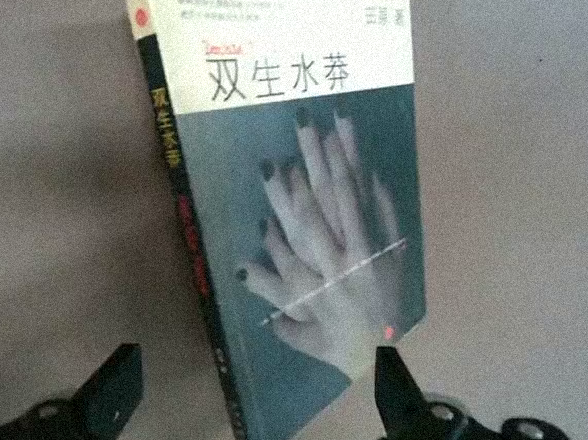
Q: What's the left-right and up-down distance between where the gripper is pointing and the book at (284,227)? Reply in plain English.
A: 0.4 inches right and 1.7 inches up in the gripper frame.
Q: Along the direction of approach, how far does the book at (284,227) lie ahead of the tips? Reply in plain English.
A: Approximately 1.5 inches.
